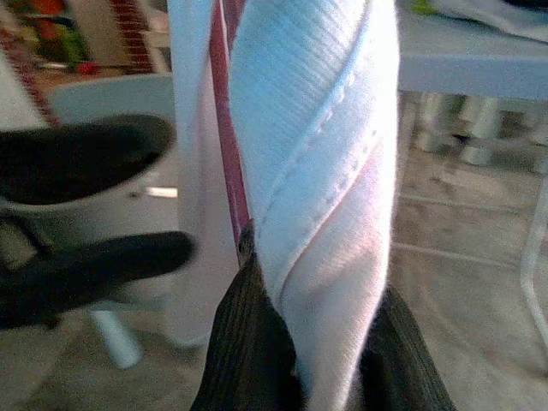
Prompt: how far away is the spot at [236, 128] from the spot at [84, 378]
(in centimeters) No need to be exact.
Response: 107

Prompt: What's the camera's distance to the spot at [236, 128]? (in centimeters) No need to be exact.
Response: 6

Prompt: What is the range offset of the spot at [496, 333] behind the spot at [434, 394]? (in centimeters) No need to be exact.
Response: 80

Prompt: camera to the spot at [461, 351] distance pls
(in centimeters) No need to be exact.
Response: 84

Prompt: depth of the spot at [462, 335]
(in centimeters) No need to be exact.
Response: 87

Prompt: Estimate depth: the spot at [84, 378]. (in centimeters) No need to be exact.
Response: 90

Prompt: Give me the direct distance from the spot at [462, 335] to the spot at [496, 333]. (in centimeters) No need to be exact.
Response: 8

